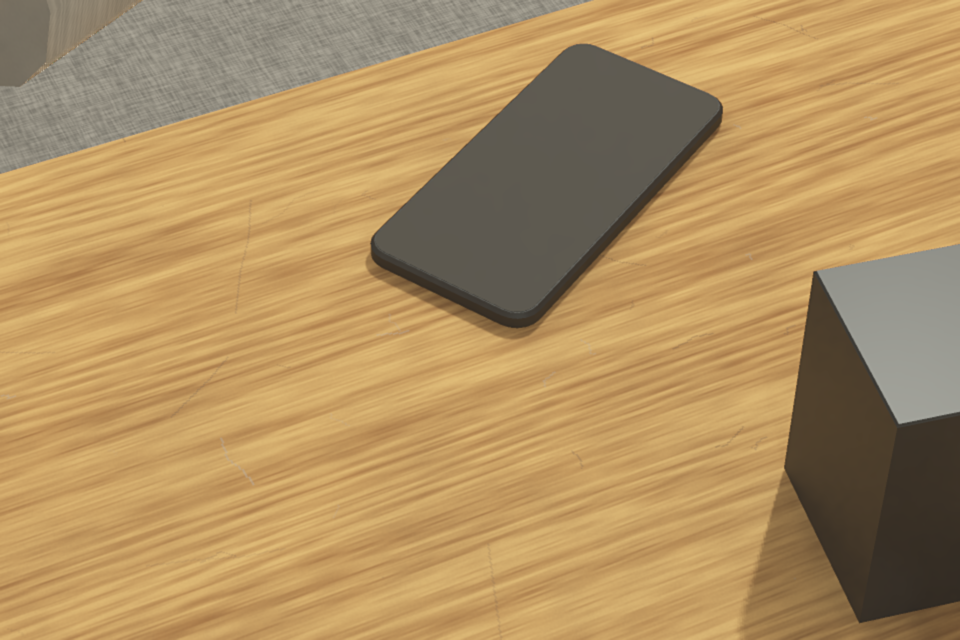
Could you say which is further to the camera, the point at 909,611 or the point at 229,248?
the point at 229,248

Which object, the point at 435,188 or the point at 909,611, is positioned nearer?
the point at 909,611

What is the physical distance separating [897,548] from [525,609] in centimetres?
12.5

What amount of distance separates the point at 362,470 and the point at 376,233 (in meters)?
0.114

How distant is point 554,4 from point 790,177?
1073 mm

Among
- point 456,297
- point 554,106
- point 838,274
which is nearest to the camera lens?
point 838,274

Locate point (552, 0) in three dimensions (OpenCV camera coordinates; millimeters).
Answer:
(59, -262, 2045)

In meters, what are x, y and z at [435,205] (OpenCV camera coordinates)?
(-0.017, -0.044, 0.963)

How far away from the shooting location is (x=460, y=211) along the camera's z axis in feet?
3.151

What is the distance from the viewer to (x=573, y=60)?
1.027 meters

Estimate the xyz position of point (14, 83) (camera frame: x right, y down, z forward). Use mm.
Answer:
(-96, -49, 516)

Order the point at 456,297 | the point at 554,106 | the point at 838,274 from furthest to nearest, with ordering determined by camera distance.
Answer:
the point at 554,106 → the point at 456,297 → the point at 838,274

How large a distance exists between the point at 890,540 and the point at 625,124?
0.257 m

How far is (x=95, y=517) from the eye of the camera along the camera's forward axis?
859mm

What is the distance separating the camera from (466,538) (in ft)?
2.805

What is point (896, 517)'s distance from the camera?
0.795 meters

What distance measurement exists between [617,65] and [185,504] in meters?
0.281

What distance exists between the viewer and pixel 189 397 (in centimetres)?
90.0

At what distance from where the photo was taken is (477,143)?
3.244 ft

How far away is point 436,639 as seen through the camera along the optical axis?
824 mm

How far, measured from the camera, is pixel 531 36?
1051 mm

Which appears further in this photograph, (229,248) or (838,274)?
(229,248)

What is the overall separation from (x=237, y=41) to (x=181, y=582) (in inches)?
47.51
